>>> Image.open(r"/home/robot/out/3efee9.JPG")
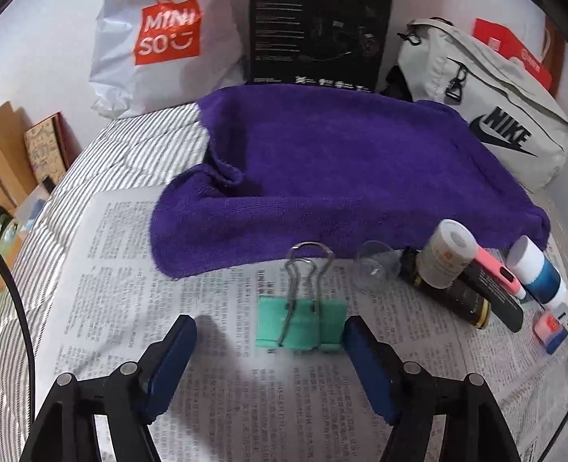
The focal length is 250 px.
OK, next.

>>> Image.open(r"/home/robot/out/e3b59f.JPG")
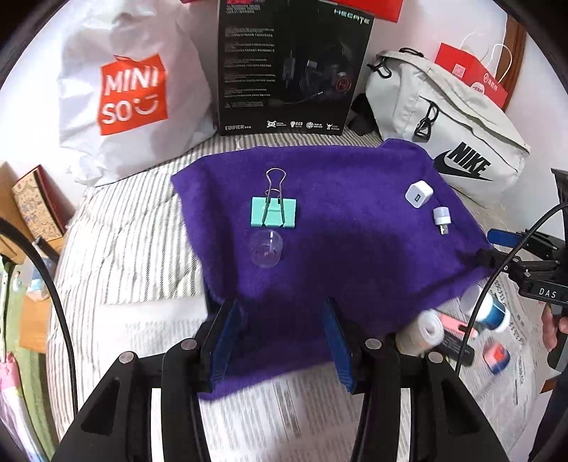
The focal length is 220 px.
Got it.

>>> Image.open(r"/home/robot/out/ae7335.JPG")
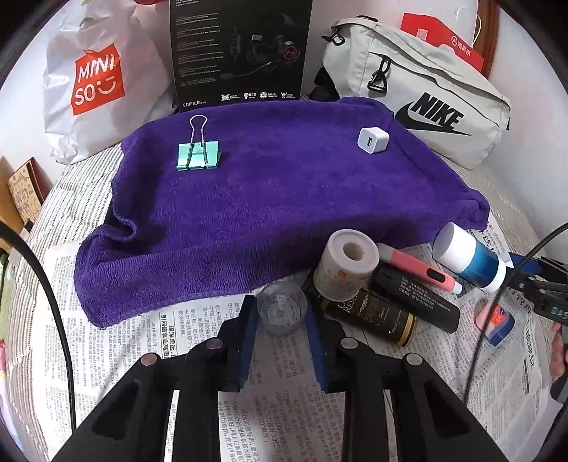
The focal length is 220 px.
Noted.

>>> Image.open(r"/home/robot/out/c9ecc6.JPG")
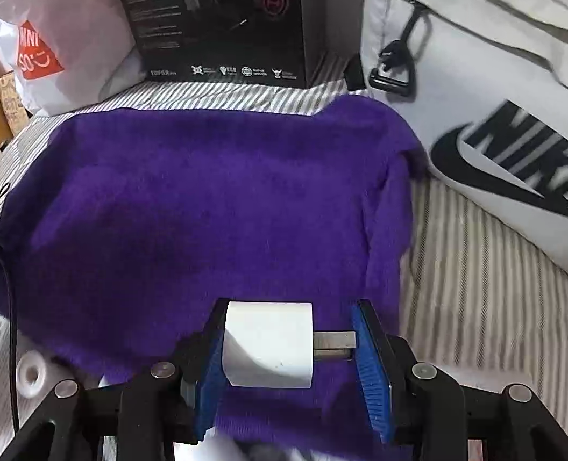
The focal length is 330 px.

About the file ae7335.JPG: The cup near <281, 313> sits 5 inches from the camera.
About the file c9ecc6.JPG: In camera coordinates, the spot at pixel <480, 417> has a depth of 2 inches.
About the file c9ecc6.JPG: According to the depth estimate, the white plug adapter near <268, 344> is 4 inches from the camera.
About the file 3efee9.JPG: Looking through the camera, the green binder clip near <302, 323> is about 4 inches away.
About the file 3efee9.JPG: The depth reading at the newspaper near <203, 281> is 5 inches.
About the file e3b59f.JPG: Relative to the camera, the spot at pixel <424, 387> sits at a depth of 2 inches.
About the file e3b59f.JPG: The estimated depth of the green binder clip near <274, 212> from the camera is 8 inches.
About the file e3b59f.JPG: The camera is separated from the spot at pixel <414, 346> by 5 inches.
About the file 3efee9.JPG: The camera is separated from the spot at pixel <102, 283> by 5 inches.
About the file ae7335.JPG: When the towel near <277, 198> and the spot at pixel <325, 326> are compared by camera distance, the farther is the towel near <277, 198>.
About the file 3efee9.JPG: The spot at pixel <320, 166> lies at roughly 8 inches from the camera.
